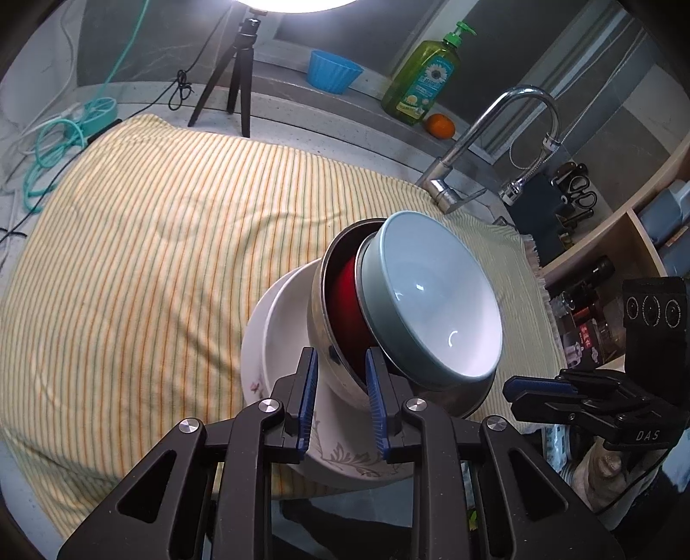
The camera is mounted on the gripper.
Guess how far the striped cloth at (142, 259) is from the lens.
0.191 m
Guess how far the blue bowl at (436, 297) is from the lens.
0.146 m
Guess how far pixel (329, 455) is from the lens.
0.145 m
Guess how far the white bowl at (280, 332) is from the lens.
0.170 m
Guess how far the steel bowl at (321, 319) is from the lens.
0.127 m
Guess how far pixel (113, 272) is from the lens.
0.172 m
